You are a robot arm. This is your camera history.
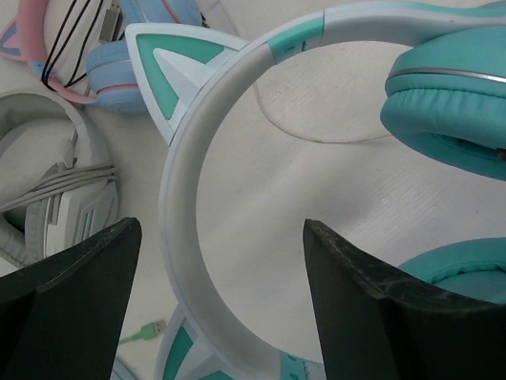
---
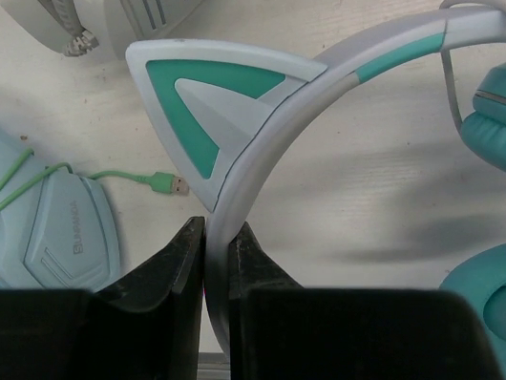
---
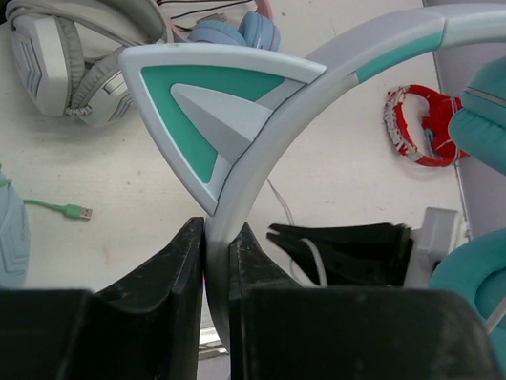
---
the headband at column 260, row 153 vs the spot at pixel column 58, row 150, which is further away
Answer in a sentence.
Looking at the headband at column 260, row 153 and the spot at pixel column 58, row 150, the one further back is the spot at pixel column 58, row 150.
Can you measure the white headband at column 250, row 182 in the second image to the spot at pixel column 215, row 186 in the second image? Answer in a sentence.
A straight line from the white headband at column 250, row 182 in the second image to the spot at pixel column 215, row 186 in the second image would be 1.1 cm long.
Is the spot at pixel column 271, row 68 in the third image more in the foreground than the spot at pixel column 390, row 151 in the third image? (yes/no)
yes
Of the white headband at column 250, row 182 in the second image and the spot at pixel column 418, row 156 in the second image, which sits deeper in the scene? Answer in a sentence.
From the camera's viewpoint, the farther of the white headband at column 250, row 182 in the second image and the spot at pixel column 418, row 156 in the second image is the spot at pixel column 418, row 156 in the second image.
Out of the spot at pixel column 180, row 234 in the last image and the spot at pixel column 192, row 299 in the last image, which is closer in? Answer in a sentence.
From the camera's viewpoint, the closer of the spot at pixel column 180, row 234 in the last image and the spot at pixel column 192, row 299 in the last image is the spot at pixel column 192, row 299 in the last image.
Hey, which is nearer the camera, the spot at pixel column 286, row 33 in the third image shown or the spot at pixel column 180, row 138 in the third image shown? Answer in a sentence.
Of the two, the spot at pixel column 286, row 33 in the third image shown and the spot at pixel column 180, row 138 in the third image shown, the one nearest the camera is the spot at pixel column 180, row 138 in the third image shown.
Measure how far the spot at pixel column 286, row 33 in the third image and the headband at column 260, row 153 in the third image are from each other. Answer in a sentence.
The spot at pixel column 286, row 33 in the third image and the headband at column 260, row 153 in the third image are 58.3 cm apart.
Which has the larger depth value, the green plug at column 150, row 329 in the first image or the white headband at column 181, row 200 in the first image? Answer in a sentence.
Checking the green plug at column 150, row 329 in the first image against the white headband at column 181, row 200 in the first image, the farther from the camera turns out to be the green plug.
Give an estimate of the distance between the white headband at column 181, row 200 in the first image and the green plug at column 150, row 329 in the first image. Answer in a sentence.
The distance of the white headband at column 181, row 200 in the first image from the green plug at column 150, row 329 in the first image is about 30.8 cm.
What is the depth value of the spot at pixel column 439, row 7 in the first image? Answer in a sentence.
The spot at pixel column 439, row 7 in the first image lies at roughly 13.7 cm from the camera.
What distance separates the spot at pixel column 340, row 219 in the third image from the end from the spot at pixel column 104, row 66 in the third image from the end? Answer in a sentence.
The Euclidean distance from the spot at pixel column 340, row 219 in the third image from the end to the spot at pixel column 104, row 66 in the third image from the end measures 26.9 cm.
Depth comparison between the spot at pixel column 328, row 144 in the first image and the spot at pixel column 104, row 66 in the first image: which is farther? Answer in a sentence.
Measured from the camera, the farther of the spot at pixel column 328, row 144 in the first image and the spot at pixel column 104, row 66 in the first image is the spot at pixel column 328, row 144 in the first image.
